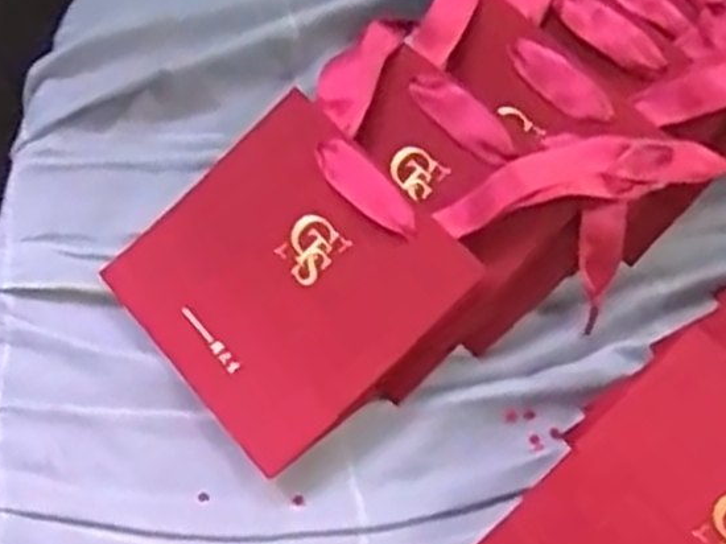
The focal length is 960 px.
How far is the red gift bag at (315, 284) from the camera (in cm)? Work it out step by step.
Opposite edges: (185, 379), (393, 183)
Physical size ≈ 13.9 cm
Apparent size = √((393 - 185)² + (379 - 183)²) = 286 px
Distance from the camera = focal length · physical size / apparent size = 960 · 13.9 / 286 = 46.7 cm
